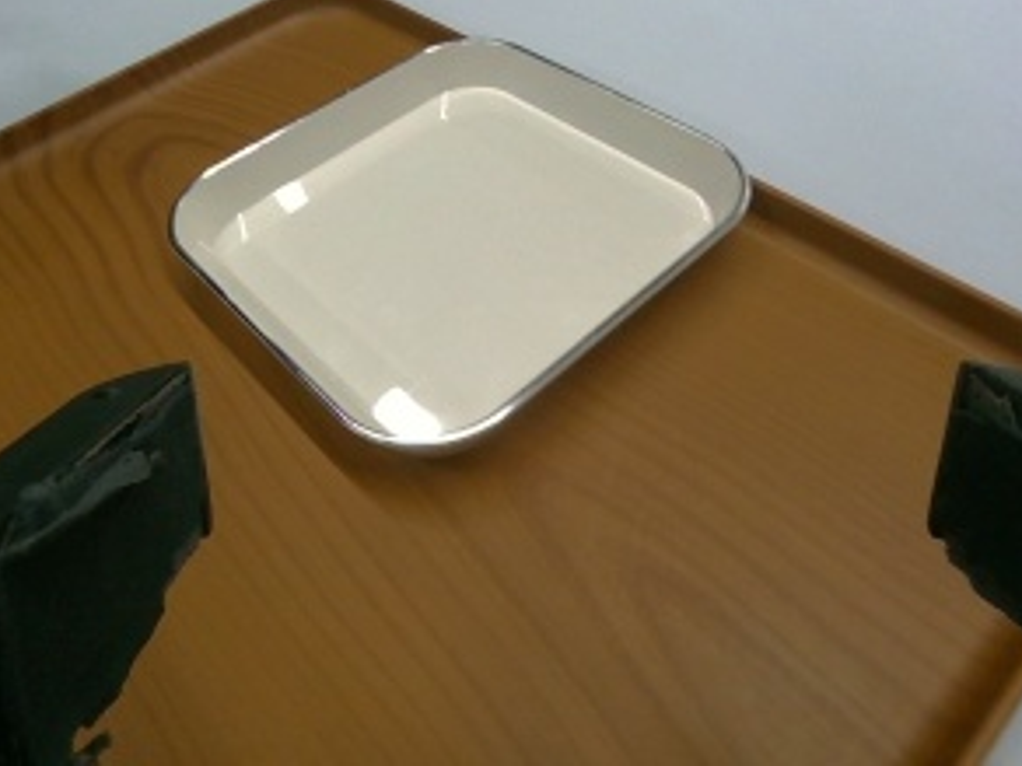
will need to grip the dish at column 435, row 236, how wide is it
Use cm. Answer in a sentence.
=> The true width of the dish at column 435, row 236 is 15 centimeters.
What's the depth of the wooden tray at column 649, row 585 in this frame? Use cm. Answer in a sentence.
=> Along the camera's viewing axis, the wooden tray at column 649, row 585 is 18 centimeters out.
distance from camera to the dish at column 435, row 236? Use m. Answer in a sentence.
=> The estimated depth of the dish at column 435, row 236 from the camera is 0.26 meters.
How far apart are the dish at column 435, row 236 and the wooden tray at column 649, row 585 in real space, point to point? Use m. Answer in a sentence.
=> Between the dish at column 435, row 236 and the wooden tray at column 649, row 585, the distance is 0.14 meters.
